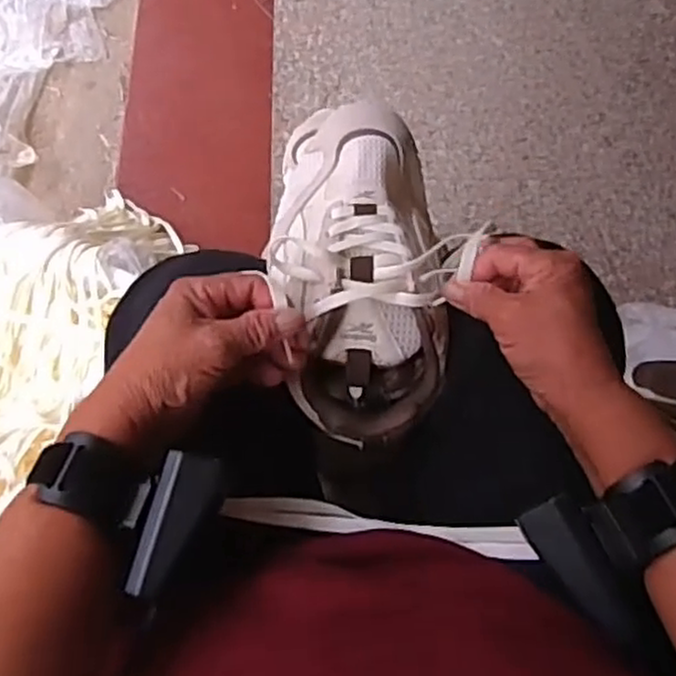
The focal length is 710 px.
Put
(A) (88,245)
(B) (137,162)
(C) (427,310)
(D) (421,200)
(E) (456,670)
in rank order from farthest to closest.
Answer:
(B) (137,162), (A) (88,245), (D) (421,200), (C) (427,310), (E) (456,670)

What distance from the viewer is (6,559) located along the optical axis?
1.144 feet

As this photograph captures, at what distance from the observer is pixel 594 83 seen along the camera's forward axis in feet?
3.406

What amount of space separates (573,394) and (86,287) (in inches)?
21.07

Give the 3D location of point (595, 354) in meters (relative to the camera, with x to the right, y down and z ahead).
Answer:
(0.137, 0.004, 0.391)

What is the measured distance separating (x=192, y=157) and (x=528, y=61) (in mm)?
535

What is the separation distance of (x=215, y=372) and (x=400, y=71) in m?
0.773

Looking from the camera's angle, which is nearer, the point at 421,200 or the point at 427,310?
the point at 427,310

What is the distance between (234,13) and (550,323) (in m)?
0.851

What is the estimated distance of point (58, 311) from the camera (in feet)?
2.541

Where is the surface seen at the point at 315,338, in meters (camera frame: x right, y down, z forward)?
(-0.014, -0.004, 0.457)

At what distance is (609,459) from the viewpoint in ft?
1.257

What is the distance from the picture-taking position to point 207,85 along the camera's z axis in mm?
999

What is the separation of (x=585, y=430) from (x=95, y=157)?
0.822m

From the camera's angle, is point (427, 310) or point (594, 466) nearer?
point (594, 466)

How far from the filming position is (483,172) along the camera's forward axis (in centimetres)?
99.2

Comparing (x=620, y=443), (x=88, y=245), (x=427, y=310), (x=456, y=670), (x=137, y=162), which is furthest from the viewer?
(x=137, y=162)

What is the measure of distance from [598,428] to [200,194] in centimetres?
70.0

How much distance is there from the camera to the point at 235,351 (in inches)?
16.19

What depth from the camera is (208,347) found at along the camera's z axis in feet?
1.318

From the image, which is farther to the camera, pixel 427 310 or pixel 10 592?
pixel 427 310

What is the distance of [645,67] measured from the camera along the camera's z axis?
3.445 ft

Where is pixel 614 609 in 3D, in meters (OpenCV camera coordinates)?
(0.135, 0.126, 0.384)
